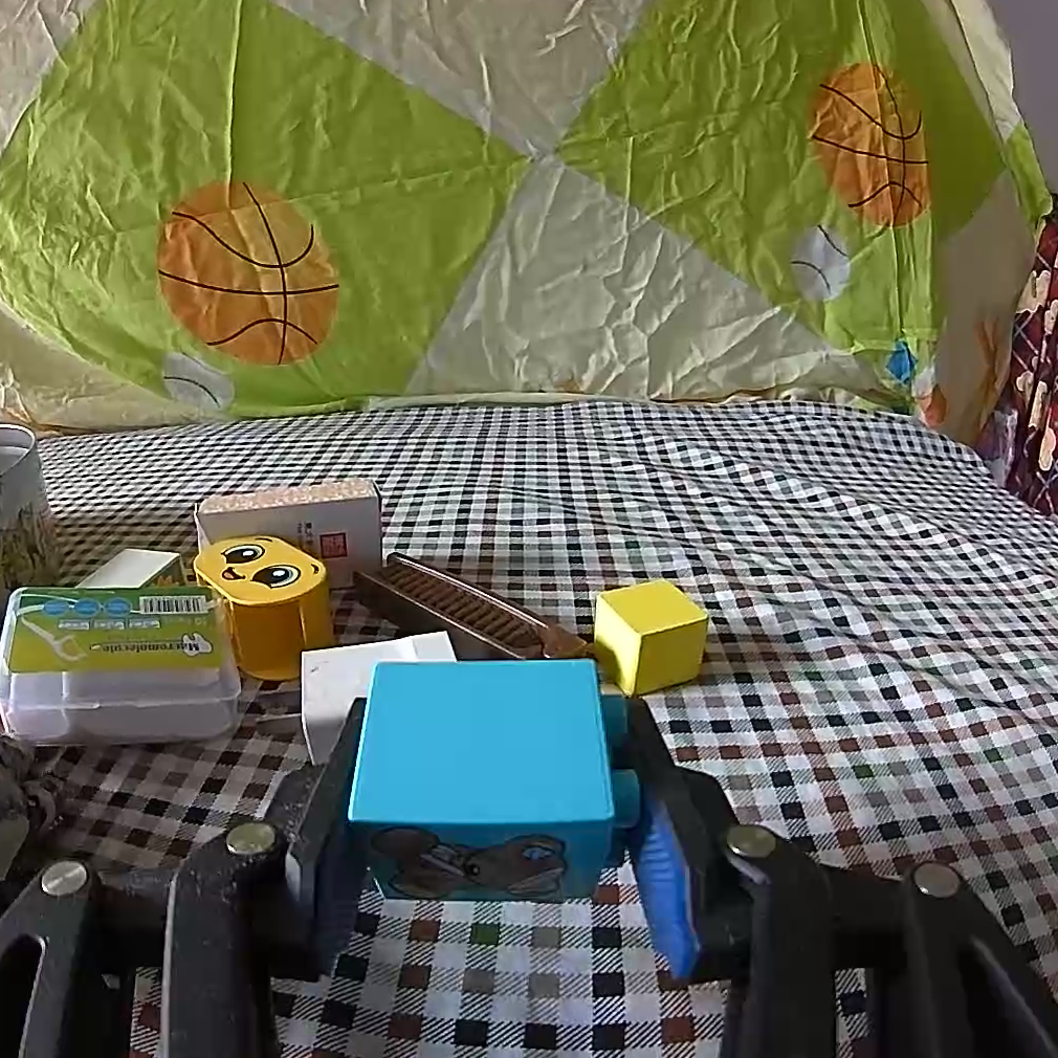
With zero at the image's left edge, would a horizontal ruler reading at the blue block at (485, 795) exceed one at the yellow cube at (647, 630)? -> No
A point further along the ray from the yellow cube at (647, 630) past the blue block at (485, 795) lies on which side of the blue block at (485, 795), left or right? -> Left
